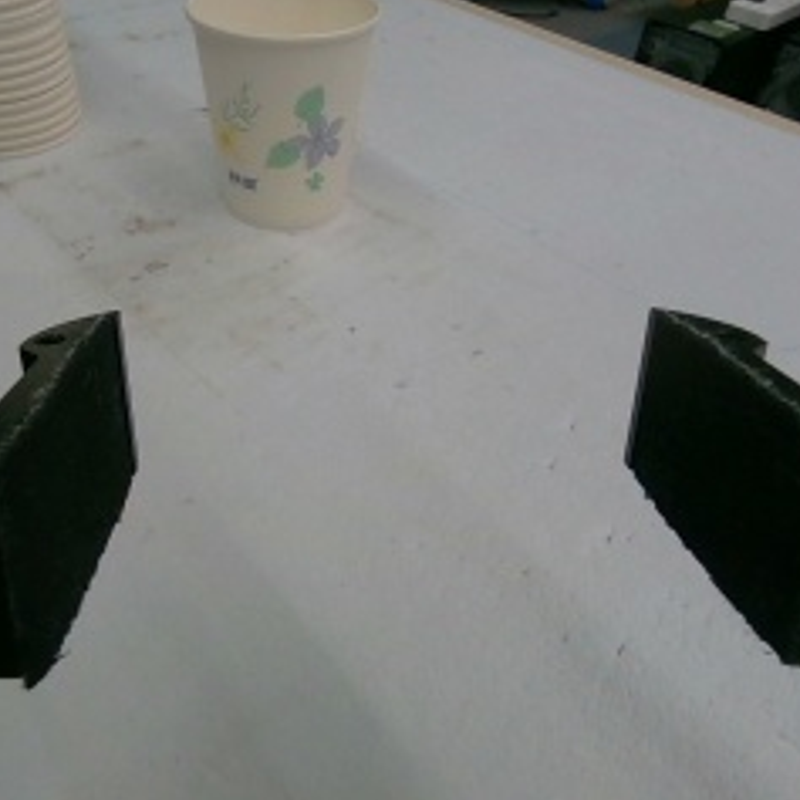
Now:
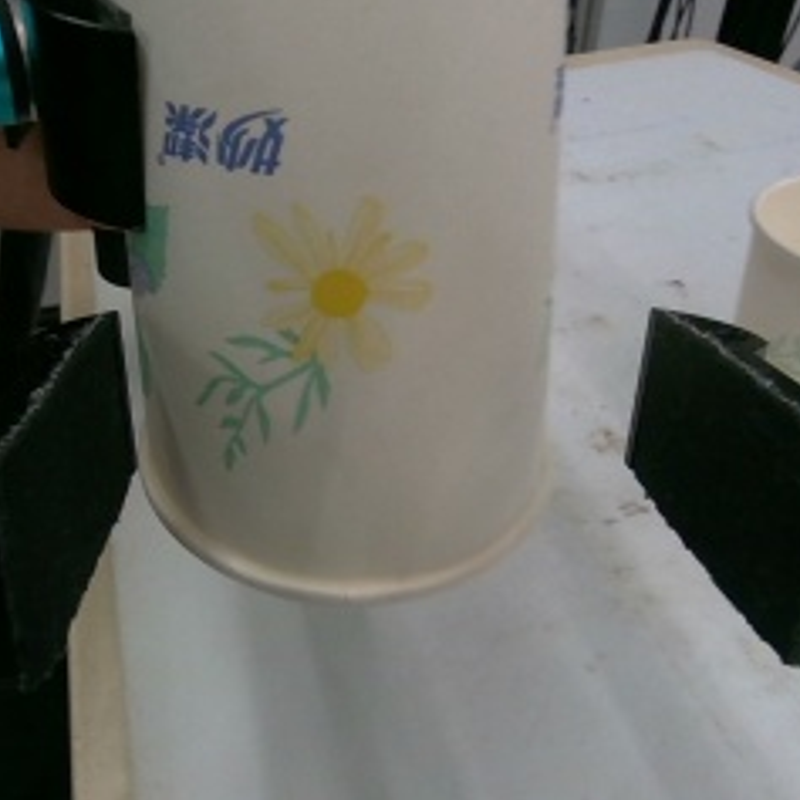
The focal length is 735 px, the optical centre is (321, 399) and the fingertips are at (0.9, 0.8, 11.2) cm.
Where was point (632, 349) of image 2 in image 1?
[166, 160]
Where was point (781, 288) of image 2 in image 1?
[215, 61]
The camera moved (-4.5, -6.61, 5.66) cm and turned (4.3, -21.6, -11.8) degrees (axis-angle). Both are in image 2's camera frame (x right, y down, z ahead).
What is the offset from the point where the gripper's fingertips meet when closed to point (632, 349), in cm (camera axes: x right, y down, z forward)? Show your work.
Same point in image 1: (166, 160)
Lens distortion: small
Corrected for the turn = (166, 160) rotated by (-4.3, 21.6, 11.8) degrees = (491, 221)
Disparity in x = 491 - 632 = -141 px
Pixels from centre = 491 - 321 = 170 px
Depth = (focal length · move right - pixels from centre · move ahead) / disparity = (735 · (-4.5) - 170 · 5.66) / (-141) = (-3307.5 - 962.2) / (-141) = -4269.7 / (-141) = 30.3 cm
Right of the camera = (x - centre x) · depth / focal length = (632 - 321) · 30.3 / 735 = 12.8 cm
Down from the camera = (y - centre y) · depth / focal length = (349 - 399) · 30.3 / 735 = -2.1 cm
Offset = (right, down, depth) - fingertips = (12.8, -2.1, 30.3) - (0.9, 0.8, 11.2) = (11.9, -2.9, 19.1) cm
Is that point where the fingertips would close? no
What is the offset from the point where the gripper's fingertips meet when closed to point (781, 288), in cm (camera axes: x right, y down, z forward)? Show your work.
Same point in image 1: (215, 61)
Lens distortion: small
Corrected for the turn = (215, 61) rotated by (-4.3, 21.6, 11.8) degrees = (560, 130)
Disparity in x = 560 - 781 = -221 px
Pixels from centre = 560 - 321 = 239 px
Depth = (focal length · move right - pixels from centre · move ahead) / disparity = (735 · (-4.5) - 239 · 5.66) / (-221) = (-3307.5 - 1352.74) / (-221) = -4660.24 / (-221) = 21.1 cm
Right of the camera = (x - centre x) · depth / focal length = (781 - 321) · 21.1 / 735 = 13.2 cm
Down from the camera = (y - centre y) · depth / focal length = (288 - 399) · 21.1 / 735 = -3.2 cm
Offset = (right, down, depth) - fingertips = (13.2, -3.2, 21.1) - (0.9, 0.8, 11.2) = (12.3, -4.0, 9.9) cm
Is that point where the fingertips would close? no
